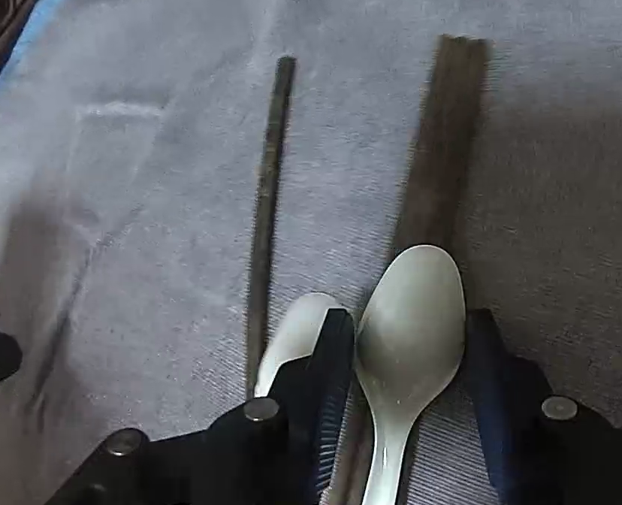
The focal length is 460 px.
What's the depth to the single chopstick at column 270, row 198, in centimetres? about 16.3 centimetres
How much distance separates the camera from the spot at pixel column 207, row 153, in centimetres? about 18.4 centimetres
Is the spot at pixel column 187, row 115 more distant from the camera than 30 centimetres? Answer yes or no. no
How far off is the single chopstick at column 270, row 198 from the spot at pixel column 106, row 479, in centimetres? about 11.3 centimetres
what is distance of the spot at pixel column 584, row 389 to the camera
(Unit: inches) about 4.0 inches
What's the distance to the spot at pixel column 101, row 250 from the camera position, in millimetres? about 197 millimetres
